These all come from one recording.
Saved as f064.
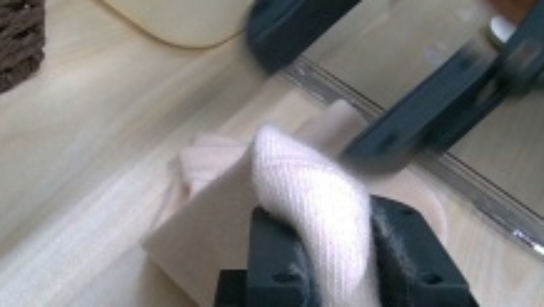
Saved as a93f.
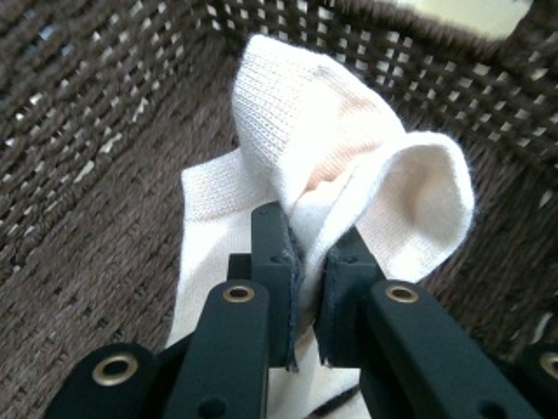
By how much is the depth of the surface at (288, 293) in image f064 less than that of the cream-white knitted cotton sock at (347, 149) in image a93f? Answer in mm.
43 mm
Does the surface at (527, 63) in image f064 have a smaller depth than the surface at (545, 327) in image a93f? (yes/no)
Yes
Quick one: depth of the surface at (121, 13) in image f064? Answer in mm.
241 mm
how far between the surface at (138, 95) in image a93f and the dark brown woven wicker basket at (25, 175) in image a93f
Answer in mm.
78 mm
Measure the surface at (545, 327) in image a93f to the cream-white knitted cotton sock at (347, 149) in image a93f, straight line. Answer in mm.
138 mm
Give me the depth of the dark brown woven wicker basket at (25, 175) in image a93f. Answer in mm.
188 mm
